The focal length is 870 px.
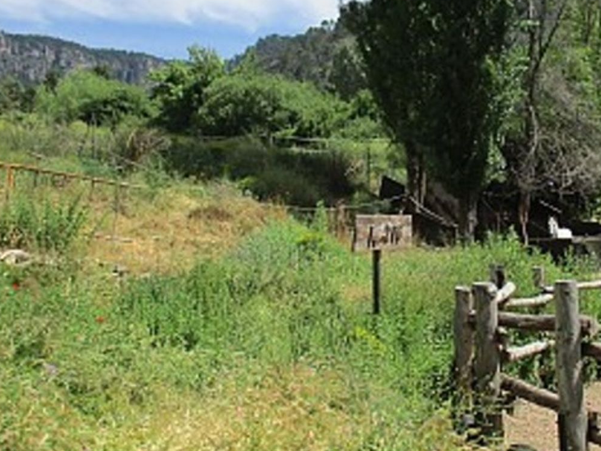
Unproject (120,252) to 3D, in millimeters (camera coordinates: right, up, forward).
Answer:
(-2264, -344, 11370)

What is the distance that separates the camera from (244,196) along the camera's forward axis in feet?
61.0

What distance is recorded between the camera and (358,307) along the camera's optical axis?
9059mm

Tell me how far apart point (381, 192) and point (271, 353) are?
57.6 feet

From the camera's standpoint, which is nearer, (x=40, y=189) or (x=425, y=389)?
(x=425, y=389)

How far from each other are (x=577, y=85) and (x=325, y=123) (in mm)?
13487

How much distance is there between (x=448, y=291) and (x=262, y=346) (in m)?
3.71

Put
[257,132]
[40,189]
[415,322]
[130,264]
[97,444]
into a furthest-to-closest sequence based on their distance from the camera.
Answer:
1. [257,132]
2. [40,189]
3. [130,264]
4. [415,322]
5. [97,444]

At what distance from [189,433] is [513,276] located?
7.47 m

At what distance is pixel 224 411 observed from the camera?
4678 mm

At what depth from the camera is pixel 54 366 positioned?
5072 mm

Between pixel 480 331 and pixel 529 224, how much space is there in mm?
18216

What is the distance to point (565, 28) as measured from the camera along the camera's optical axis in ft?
81.7

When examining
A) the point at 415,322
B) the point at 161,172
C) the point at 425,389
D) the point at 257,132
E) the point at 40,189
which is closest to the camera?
the point at 425,389

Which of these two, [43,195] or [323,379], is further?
[43,195]

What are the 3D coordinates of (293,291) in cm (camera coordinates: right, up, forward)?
(-6, -69, 923)

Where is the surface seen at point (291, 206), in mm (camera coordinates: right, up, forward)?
(-194, 439, 19804)

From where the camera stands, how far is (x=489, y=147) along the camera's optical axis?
1958 centimetres

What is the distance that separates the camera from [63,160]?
703 inches

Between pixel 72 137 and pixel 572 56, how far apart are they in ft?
47.4

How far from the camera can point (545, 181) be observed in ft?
73.6

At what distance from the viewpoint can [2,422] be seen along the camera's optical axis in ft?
13.3

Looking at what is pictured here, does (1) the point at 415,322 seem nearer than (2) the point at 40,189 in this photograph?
Yes
